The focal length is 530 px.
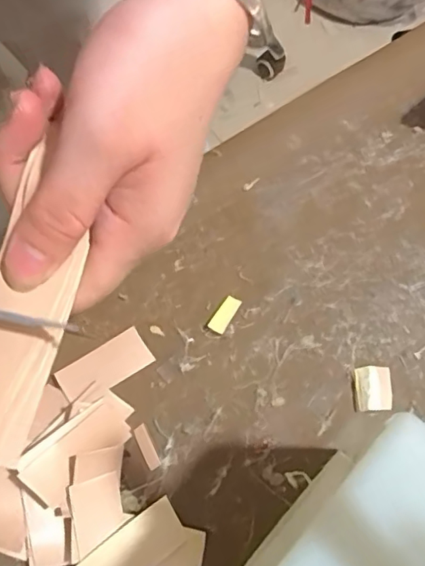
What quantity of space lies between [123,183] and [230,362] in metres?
0.14

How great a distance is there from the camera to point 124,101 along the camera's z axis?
161mm

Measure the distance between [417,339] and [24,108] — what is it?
22.5 centimetres

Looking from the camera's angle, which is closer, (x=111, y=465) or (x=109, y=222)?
(x=109, y=222)

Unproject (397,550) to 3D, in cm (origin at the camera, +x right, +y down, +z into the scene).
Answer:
(5.2, 7.6, 14.6)

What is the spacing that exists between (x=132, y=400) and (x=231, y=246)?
106mm

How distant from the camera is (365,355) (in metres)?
0.28

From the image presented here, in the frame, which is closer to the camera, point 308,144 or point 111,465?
point 111,465

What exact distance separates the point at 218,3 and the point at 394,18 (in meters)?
1.32

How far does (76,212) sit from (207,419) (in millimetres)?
146

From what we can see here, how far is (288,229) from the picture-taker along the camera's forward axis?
31.7 centimetres

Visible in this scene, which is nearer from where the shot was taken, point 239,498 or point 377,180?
point 239,498

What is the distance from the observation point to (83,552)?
0.24m

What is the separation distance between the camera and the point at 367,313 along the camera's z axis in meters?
0.30

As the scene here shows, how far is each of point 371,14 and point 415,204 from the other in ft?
3.77

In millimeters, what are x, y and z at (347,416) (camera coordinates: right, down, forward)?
(71, 70, 274)

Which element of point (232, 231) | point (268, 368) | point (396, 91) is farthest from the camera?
point (396, 91)

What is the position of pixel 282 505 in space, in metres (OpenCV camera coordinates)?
(0.035, 0.110, 0.257)

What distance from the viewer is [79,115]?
0.532ft

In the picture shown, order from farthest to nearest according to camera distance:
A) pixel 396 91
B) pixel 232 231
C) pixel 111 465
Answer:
pixel 396 91 → pixel 232 231 → pixel 111 465

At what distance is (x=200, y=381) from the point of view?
28.5cm

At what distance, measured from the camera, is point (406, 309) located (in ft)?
0.97

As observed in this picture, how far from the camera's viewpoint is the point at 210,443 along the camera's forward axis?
0.890ft
